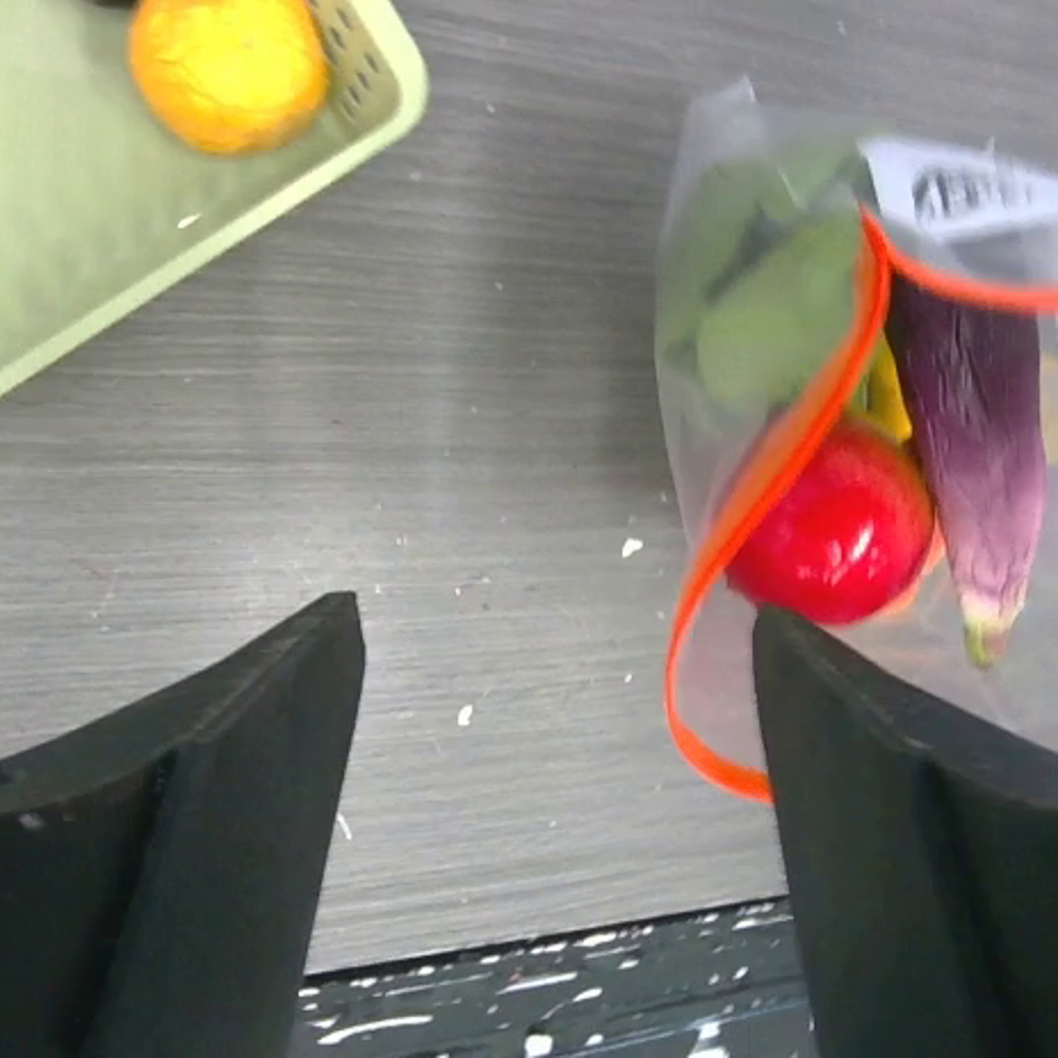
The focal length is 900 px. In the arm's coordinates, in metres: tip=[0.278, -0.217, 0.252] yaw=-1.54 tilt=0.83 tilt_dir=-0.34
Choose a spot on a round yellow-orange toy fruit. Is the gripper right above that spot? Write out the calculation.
Round yellow-orange toy fruit: pixel (226, 53)
Going straight down, the gripper lands at: (347, 490)
Error right in the image ~ -0.045 m
Error up in the image ~ 0.143 m
Image right, in the arm's axes = (cos(yaw), sin(yaw)) = (cos(-1.54), sin(-1.54)) = (0.031, -1.000)
Image up, in the arm's axes = (-sin(yaw), cos(yaw)) = (1.000, 0.031)
Move = error right * image right + error up * image up = -0.045 * (0.031, -1.000) + 0.143 * (1.000, 0.031) = (0.142, 0.049) m
Target = tip + move = (0.278, -0.217) + (0.142, 0.049) = (0.420, -0.168) m
Length of the move = sqrt(0.142**2 + 0.049**2) = 0.150 m
Lined up (within 0.02 m)? 0.150 >= 0.02, so no
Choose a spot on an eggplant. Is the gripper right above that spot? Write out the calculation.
Eggplant: pixel (981, 459)
Going straight down, the gripper lands at: (347, 490)
Error right in the image ~ 0.139 m
Error up in the image ~ 0.023 m
Image right, in the arm's axes = (cos(yaw), sin(yaw)) = (cos(-1.54), sin(-1.54)) = (0.031, -1.000)
Image up, in the arm's axes = (-sin(yaw), cos(yaw)) = (1.000, 0.031)
Move = error right * image right + error up * image up = 0.139 * (0.031, -1.000) + 0.023 * (1.000, 0.031) = (0.027, -0.138) m
Target = tip + move = (0.278, -0.217) + (0.027, -0.138) = (0.305, -0.355) m
Length of the move = sqrt(0.027**2 + (-0.138)**2) = 0.141 m
Lined up (within 0.02 m)? 0.141 >= 0.02, so no
